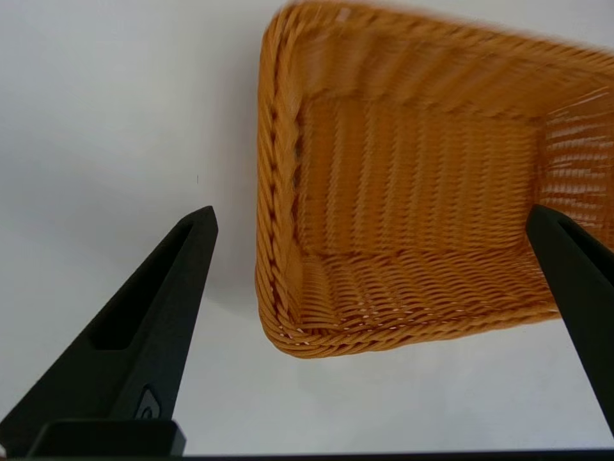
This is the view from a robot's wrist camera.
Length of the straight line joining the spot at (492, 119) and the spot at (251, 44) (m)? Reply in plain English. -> Straight-line distance, the spot at (492, 119) to the spot at (251, 44): 0.201 meters.
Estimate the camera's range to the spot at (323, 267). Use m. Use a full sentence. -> Along the camera's viewing axis, the spot at (323, 267) is 0.307 meters out.
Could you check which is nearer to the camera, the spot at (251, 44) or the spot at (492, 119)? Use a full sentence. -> Looking at the spot at (251, 44) and the spot at (492, 119), what sits nearer the lens is the spot at (251, 44).
